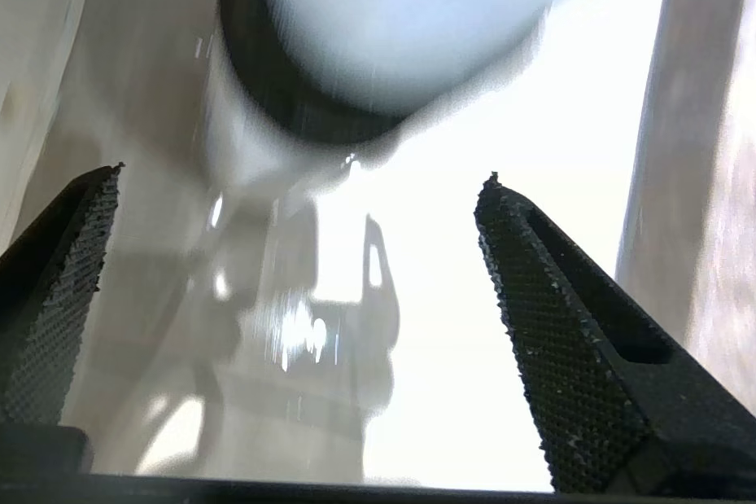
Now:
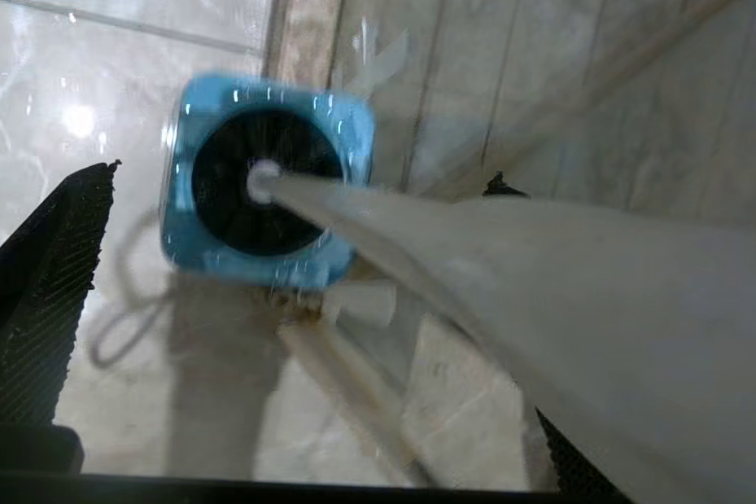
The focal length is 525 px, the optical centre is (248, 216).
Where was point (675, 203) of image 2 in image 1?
out of view
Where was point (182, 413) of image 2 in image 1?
out of view
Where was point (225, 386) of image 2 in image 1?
out of view
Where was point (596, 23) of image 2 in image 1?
out of view
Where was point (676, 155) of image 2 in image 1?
out of view
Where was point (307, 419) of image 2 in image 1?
out of view
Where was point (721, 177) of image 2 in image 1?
out of view
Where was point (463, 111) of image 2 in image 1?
out of view
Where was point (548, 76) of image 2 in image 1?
out of view
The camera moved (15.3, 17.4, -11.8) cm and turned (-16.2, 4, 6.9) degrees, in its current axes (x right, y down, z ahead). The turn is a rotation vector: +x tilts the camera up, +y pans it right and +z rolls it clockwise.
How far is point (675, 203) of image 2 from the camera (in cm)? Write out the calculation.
Same point in image 1: out of view, so can't triangulate
Depth ≈ 51.8 cm
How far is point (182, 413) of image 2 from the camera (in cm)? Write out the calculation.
Same point in image 1: out of view, so can't triangulate
Depth ≈ 47.8 cm
